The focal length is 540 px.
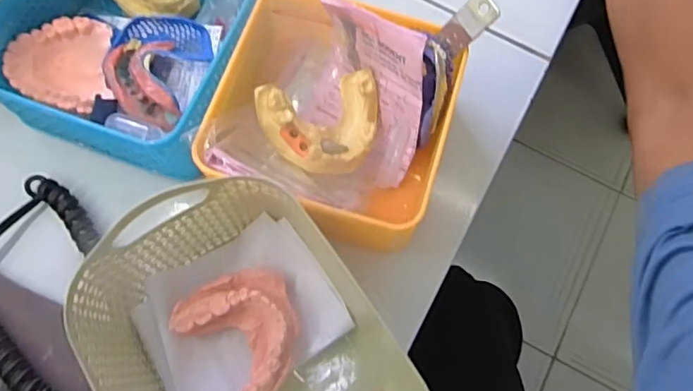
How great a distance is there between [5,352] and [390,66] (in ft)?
0.878

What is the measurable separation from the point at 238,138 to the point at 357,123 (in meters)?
0.072

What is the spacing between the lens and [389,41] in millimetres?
299

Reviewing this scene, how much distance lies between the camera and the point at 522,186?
1215 mm

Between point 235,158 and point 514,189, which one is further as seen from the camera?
point 514,189

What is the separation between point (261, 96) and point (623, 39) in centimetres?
25.1

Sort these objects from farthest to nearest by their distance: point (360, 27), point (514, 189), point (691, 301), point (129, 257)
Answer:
point (514, 189)
point (360, 27)
point (129, 257)
point (691, 301)

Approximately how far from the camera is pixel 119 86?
343mm

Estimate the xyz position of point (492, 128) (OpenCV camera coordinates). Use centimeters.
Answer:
(10.3, -4.7, 37.2)

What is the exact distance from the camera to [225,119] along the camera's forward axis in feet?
1.028

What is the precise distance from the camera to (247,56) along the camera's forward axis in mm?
327

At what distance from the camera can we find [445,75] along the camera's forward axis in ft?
1.016

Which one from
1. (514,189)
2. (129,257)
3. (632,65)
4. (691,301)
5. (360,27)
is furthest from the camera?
(514,189)

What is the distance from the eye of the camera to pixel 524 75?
38.5 cm

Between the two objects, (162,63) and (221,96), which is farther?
(162,63)

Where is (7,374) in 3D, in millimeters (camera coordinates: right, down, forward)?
(-182, 96, 305)

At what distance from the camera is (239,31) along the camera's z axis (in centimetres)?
31.5

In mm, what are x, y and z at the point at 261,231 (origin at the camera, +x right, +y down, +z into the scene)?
(-50, 21, 323)

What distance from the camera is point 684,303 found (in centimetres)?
24.8

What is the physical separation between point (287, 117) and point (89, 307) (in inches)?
5.45

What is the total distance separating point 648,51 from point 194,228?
0.299 m

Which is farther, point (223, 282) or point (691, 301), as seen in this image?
point (223, 282)

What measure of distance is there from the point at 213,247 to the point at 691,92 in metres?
0.296
